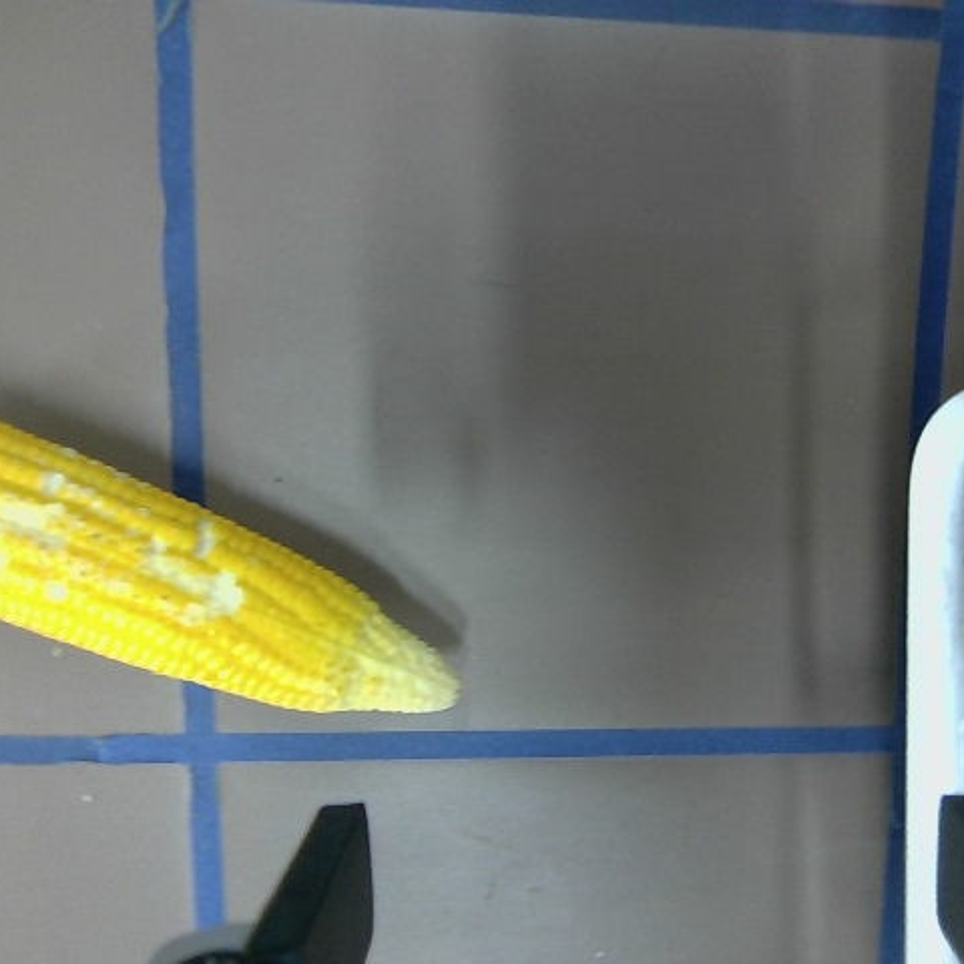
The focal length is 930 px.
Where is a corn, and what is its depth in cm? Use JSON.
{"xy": [53, 543], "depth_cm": 25.1}
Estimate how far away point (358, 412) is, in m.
0.297
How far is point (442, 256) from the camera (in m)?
0.291
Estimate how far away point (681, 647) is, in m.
0.317
